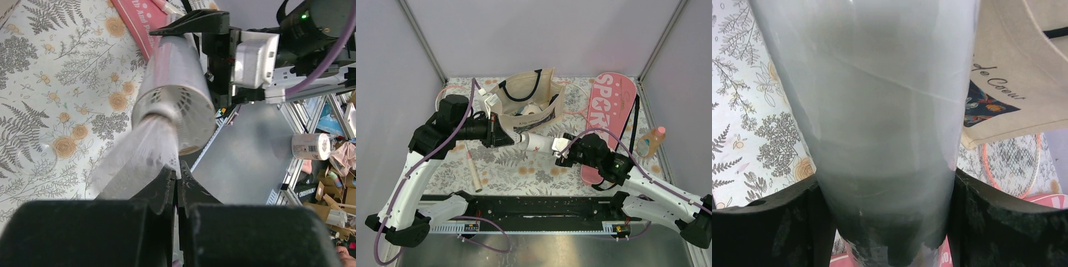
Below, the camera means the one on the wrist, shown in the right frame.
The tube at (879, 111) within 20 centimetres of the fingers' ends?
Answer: yes
